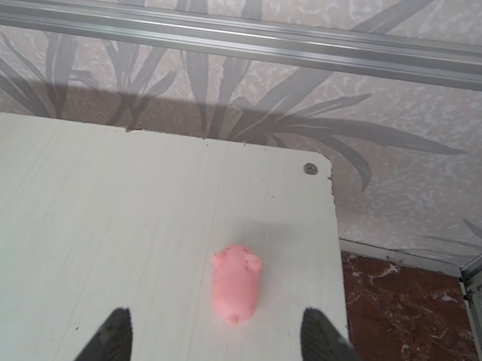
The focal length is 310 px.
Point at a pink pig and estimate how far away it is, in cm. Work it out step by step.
Location: (238, 265)
Edge pixels: (212, 284), (258, 284)
Apparent span = 258 - 212 = 46 px
Physical span ≈ 2.9 cm
Distance = focal length × physical span / apparent span = 310 × 2.9 / 46 = 19.5 cm
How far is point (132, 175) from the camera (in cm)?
27.7
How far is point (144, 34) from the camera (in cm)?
38.1
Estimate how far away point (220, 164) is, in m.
0.283
